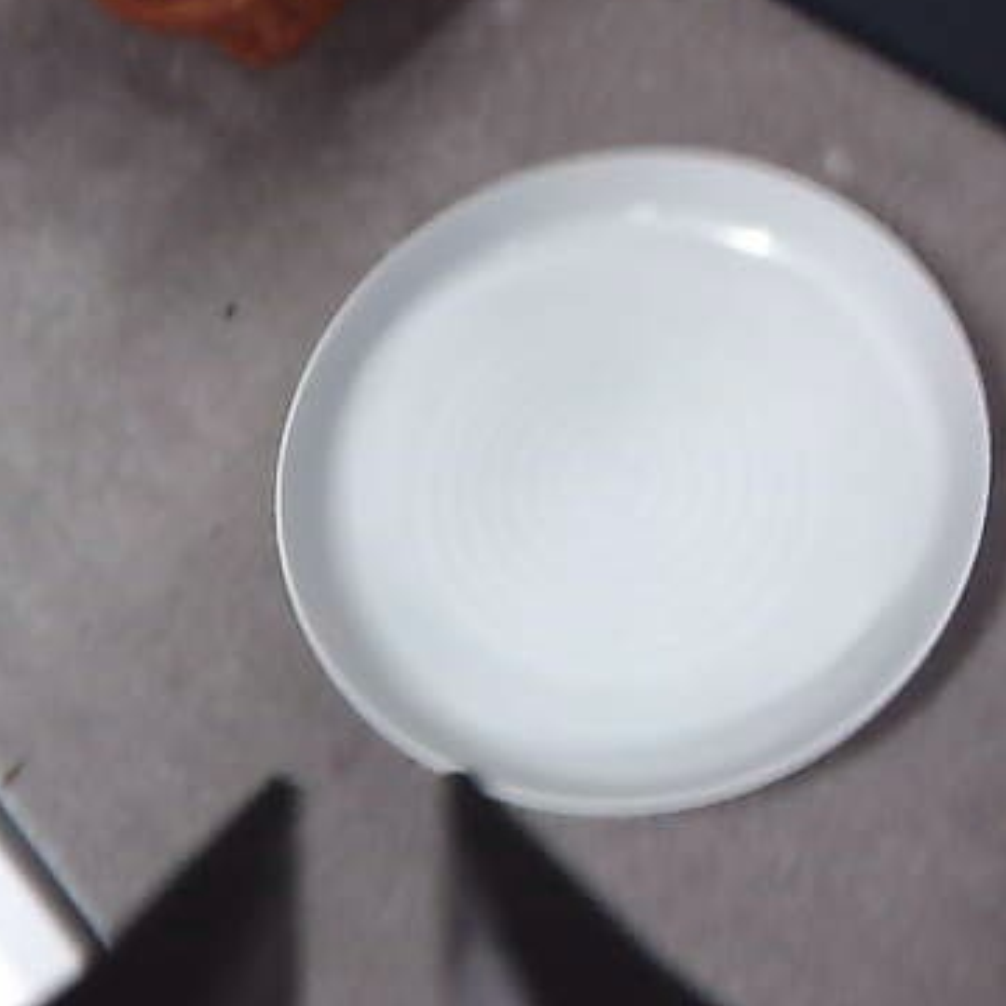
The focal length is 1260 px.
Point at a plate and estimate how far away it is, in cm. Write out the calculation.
Location: (641, 476)
Endpoints: (275, 482), (990, 482)
Size in pixels = 990 - 275 = 715 px
True size: about 18.5 cm
Distance = focal length * true size / size in pixels = 1260 * 18.5 / 715 = 32.6 cm
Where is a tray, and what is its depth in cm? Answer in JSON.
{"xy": [1001, 12], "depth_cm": 36.0}
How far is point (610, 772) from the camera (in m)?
0.316
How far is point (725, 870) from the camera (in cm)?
30.7
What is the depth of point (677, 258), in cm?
36.4
